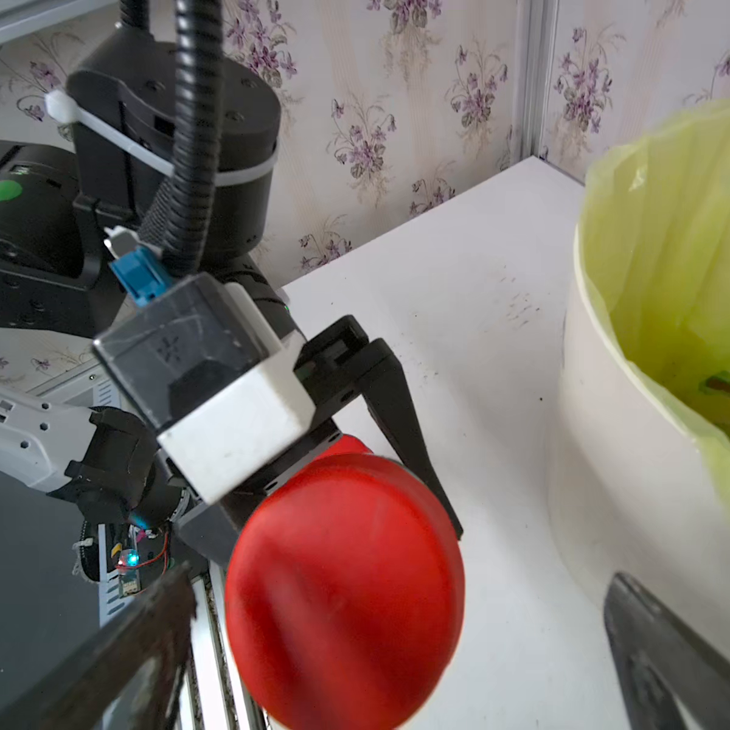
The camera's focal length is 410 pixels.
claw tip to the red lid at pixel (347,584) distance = 0.8 inches
